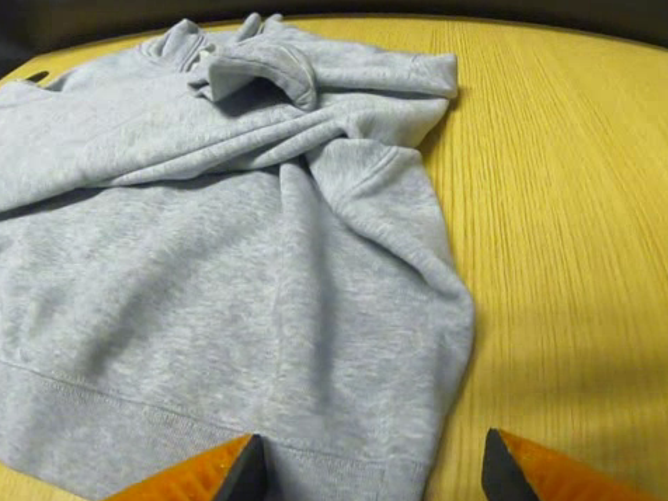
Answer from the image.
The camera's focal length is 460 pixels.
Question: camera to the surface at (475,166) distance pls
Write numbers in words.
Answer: twenty-six centimetres

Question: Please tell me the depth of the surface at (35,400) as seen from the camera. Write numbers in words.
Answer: sixteen centimetres

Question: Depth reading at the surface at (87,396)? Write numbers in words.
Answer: sixteen centimetres

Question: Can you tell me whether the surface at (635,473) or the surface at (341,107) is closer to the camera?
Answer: the surface at (635,473)

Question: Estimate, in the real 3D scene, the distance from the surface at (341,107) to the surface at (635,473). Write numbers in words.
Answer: twenty-five centimetres

